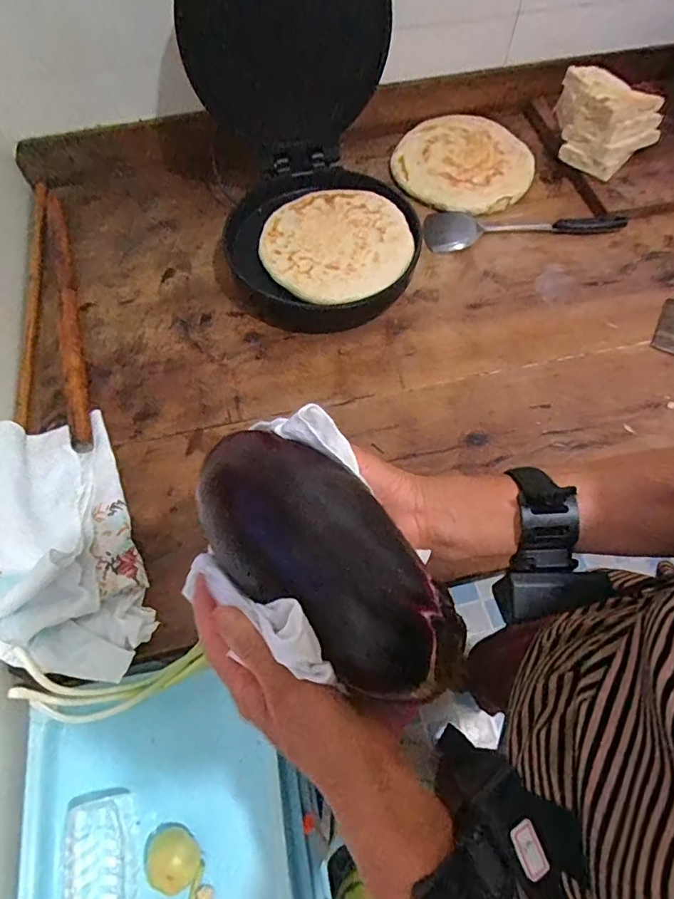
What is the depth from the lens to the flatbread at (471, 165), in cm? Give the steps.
Opposite edges: (389, 165), (535, 165)
Real span across the view ≈ 26.5 cm
Apparent span = 535 − 389 = 146 px
Focal length ≈ 510 px
Distance = focal length × real span ÷ apparent span = 510 × 26.5 ÷ 146 = 92.6 cm
